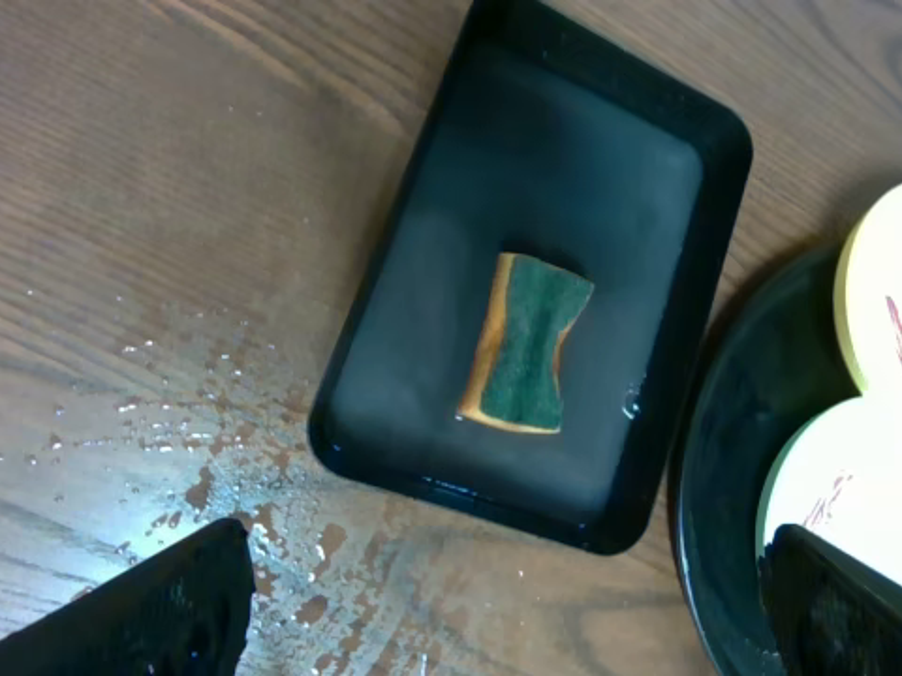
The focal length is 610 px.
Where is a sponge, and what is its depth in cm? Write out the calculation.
Location: (538, 291)
Edges: (506, 428), (550, 265)
Apparent size = sqrt((550 - 506)^2 + (428 - 265)^2) = 169 px
Physical size: about 9.0 cm
Distance = focal length * physical size / apparent size = 610 * 9.0 / 169 = 32.5 cm
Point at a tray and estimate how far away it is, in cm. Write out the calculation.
Location: (581, 166)
Edges: (464, 511), (618, 50)
Apparent size = sqrt((618 - 464)^2 + (511 - 50)^2) = 486 px
Physical size: about 27.6 cm
Distance = focal length * physical size / apparent size = 610 * 27.6 / 486 = 34.6 cm
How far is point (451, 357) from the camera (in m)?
0.342
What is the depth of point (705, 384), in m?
0.382
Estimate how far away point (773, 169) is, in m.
0.420
